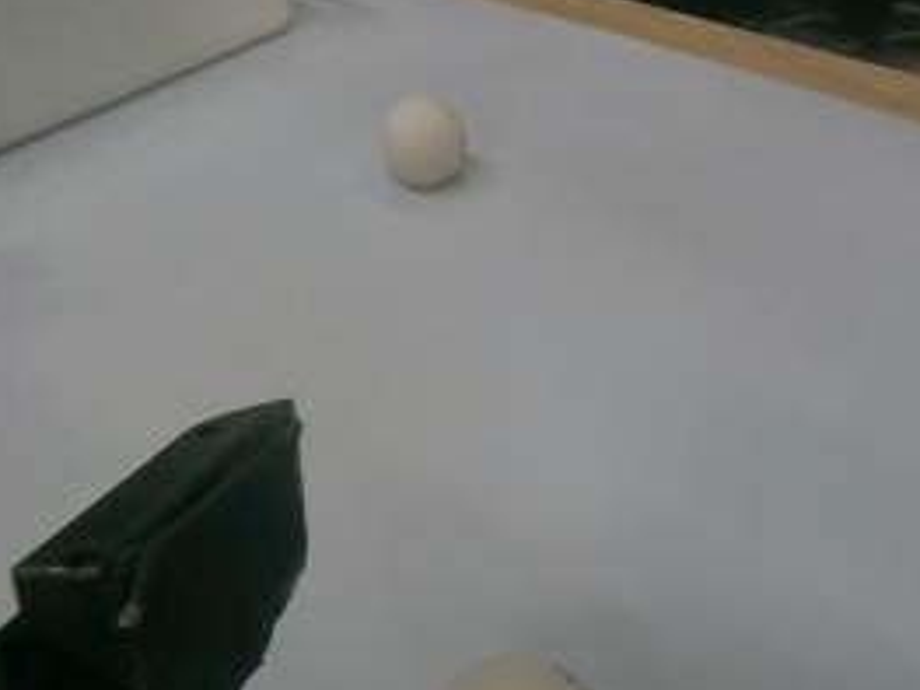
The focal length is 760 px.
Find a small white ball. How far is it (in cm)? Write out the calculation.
Pixel: (421, 127)
Edge pixels: (423, 96), (423, 187)
Apparent size = 187 - 96 = 91 px
Actual size: about 4.0 cm
Distance from the camera = focal length * actual size / apparent size = 760 * 4.0 / 91 = 33.4 cm
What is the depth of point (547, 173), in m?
0.374
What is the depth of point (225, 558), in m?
0.073
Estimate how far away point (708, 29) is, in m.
0.528
